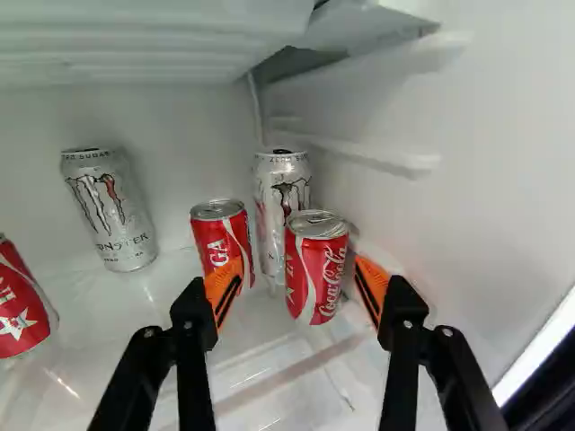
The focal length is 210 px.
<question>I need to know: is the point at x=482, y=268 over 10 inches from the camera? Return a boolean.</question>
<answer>False</answer>
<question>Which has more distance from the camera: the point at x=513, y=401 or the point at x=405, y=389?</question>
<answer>point at x=513, y=401</answer>
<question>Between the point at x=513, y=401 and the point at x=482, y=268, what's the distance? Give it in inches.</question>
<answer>3.7</answer>
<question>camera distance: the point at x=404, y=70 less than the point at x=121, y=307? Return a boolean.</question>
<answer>True</answer>
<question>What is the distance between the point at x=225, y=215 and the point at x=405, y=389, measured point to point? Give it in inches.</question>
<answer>7.2</answer>
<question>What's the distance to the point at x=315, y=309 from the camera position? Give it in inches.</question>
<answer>7.9</answer>
